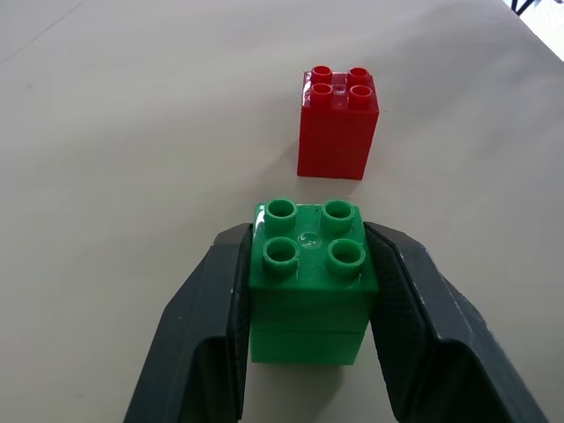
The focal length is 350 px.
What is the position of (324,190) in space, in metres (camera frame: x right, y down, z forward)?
(0.020, -0.010, 0.164)

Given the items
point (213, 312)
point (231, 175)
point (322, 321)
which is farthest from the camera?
point (231, 175)

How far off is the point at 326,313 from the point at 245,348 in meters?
0.02

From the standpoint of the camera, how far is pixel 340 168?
6.45 inches

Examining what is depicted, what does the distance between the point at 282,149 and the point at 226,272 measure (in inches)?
4.90

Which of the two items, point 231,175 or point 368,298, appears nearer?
point 368,298

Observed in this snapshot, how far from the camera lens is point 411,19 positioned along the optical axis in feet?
0.93

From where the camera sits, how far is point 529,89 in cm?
21.2

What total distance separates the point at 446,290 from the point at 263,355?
55mm

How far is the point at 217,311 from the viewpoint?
0.06 m

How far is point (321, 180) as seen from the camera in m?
0.17

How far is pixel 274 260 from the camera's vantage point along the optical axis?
8.3 centimetres

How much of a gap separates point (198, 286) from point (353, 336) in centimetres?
4.5

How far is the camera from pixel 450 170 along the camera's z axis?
0.17 m

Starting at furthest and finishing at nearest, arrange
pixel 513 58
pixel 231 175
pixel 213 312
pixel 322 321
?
pixel 513 58, pixel 231 175, pixel 322 321, pixel 213 312

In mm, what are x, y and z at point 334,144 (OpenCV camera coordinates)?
(23, -30, 156)

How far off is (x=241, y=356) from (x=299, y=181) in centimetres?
11.4

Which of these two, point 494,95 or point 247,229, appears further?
point 494,95

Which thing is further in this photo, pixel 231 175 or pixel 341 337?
pixel 231 175

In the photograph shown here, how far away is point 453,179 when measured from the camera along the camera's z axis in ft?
0.53

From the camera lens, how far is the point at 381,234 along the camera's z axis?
3.23 inches

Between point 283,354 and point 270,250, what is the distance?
1.38 inches

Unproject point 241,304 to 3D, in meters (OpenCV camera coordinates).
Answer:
(-0.008, 0.018, 0.067)
